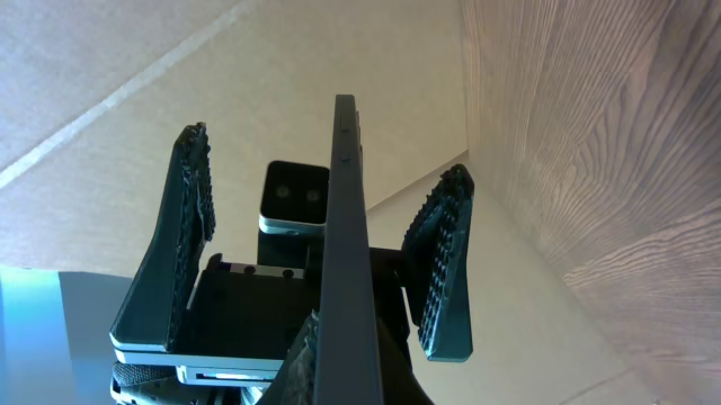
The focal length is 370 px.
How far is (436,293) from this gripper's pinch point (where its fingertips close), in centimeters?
6.4

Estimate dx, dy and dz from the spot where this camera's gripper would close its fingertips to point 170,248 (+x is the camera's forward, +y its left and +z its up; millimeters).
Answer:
(28, 63, 19)

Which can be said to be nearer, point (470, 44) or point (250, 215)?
point (470, 44)

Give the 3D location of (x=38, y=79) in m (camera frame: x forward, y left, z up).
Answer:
(0.351, 0.309, 0.118)

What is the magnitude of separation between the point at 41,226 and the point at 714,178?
763 millimetres

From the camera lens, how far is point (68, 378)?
1622 mm

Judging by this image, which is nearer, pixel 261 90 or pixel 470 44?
pixel 261 90

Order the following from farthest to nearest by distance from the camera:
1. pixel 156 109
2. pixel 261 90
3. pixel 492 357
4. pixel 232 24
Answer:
pixel 492 357, pixel 261 90, pixel 156 109, pixel 232 24

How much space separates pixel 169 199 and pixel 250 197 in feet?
1.907

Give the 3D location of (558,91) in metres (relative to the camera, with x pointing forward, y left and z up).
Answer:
(0.417, -0.231, 0.126)

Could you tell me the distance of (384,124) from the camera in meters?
0.685

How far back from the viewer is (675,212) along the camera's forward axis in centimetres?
35.4

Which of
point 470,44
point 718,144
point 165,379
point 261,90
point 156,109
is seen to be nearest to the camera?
point 165,379

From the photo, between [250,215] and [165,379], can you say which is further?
[250,215]

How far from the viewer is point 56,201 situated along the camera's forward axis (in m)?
0.484

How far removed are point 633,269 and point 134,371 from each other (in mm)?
584

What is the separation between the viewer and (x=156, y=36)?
36.6 cm

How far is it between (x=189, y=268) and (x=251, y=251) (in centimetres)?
76.3

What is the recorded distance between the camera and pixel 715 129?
0.265 m

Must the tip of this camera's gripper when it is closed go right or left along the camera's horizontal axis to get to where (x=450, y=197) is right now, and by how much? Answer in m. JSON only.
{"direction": "right", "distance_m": 0.037}

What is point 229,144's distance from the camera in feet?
1.774

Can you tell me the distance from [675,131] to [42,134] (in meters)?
0.616

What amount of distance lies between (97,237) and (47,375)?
63.31 inches

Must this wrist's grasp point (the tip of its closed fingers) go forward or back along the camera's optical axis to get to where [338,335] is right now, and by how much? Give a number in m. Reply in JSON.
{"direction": "back", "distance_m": 0.032}

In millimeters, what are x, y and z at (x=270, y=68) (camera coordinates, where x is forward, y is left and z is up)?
(461, 109, 168)

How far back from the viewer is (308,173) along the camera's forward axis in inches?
9.12

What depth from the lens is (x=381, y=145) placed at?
2.433ft
